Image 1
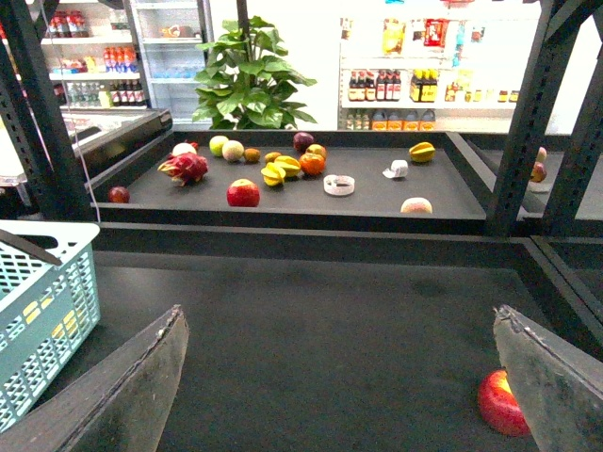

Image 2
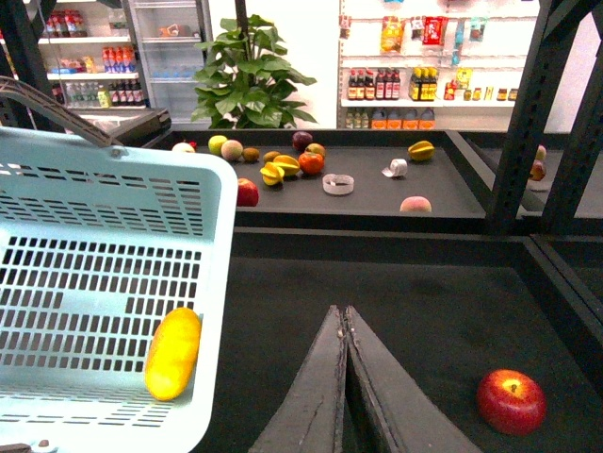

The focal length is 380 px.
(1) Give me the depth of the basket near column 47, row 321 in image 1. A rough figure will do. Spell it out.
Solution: five hundred forty millimetres
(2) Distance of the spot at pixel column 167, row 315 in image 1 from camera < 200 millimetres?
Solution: yes
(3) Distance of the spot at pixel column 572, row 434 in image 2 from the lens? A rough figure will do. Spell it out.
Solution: four hundred ninety-six millimetres
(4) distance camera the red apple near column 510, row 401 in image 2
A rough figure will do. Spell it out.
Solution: four hundred eighty-two millimetres
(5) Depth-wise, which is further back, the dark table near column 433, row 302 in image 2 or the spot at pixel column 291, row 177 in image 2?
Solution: the spot at pixel column 291, row 177 in image 2
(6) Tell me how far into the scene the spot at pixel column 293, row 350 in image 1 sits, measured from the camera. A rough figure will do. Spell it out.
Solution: six hundred thirty-nine millimetres
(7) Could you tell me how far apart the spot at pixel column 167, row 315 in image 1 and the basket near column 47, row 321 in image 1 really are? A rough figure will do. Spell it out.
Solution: five hundred sixty-nine millimetres
